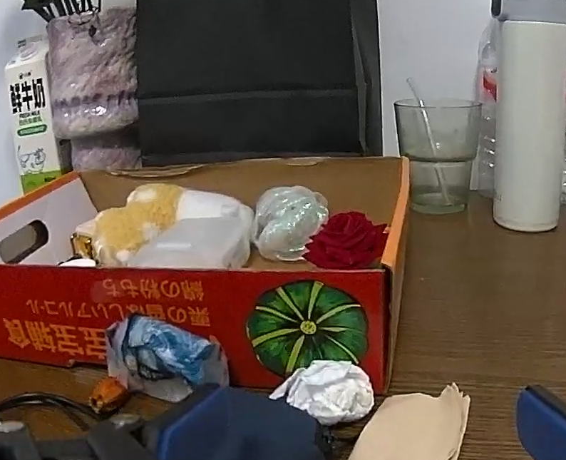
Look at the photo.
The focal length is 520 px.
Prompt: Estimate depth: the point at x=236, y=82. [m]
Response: Approximately 0.510 meters.

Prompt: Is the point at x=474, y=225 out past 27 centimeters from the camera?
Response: Yep

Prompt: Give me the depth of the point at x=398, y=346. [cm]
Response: Its depth is about 28.6 centimeters.

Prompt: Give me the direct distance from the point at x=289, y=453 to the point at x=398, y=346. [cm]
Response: 12.0 centimeters

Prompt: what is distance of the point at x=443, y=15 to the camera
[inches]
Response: It's 20.4 inches away.

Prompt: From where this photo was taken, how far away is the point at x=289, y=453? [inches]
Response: Its depth is about 7.3 inches.

